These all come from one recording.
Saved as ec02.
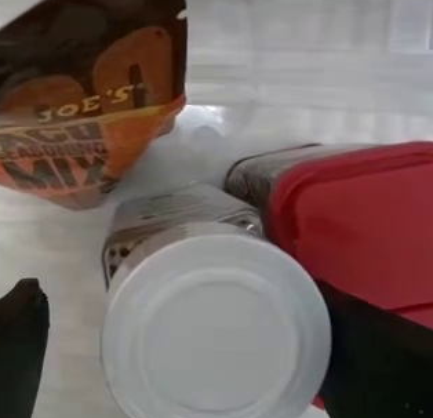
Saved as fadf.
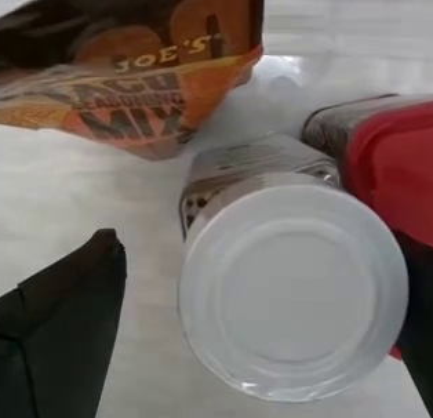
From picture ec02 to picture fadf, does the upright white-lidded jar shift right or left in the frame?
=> Right.
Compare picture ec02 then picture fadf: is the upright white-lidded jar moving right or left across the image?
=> Right.
